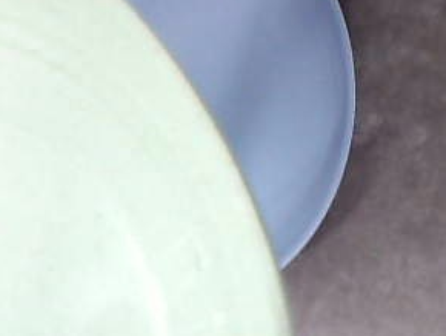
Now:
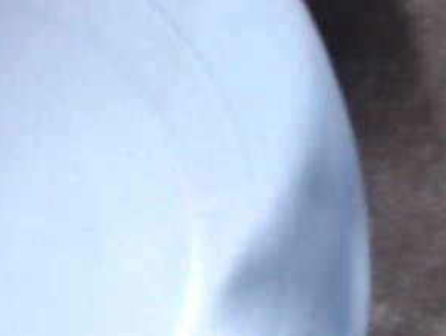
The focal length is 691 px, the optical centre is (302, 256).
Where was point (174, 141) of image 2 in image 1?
[277, 53]
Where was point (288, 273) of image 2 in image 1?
[329, 104]
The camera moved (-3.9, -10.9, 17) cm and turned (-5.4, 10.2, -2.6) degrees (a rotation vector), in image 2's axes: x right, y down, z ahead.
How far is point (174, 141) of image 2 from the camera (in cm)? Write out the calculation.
Same point in image 1: (277, 53)
Lens distortion: small
With the camera's turn undone = (277, 53) rotated by (5.4, -10.2, 2.6) degrees = (160, -29)
Parallax in y = -29 − 141 = -170 px
Pixels from centre = -29 − 256 = -285 px
Depth = (focal length × move down − pixels from centre × move ahead) ÷ parallax = (691 × (-10.9) − (-285) × 17) ÷ (-170) = (-7531.9 − (-4845)) ÷ (-170) = -2686.9 ÷ (-170) = 15.8 cm
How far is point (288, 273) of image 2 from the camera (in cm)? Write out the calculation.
Same point in image 1: (329, 104)
Lens distortion: small
With the camera's turn undone = (329, 104) rotated by (5.4, -10.2, 2.6) degrees = (213, 31)
Parallax in y = 31 − 273 = -242 px
Pixels from centre = 31 − 256 = -225 px
Depth = (focal length × move down − pixels from centre × move ahead) ÷ parallax = (691 × (-10.9) − (-225) × 17) ÷ (-242) = (-7531.9 − (-3825)) ÷ (-242) = -3706.9 ÷ (-242) = 15.3 cm
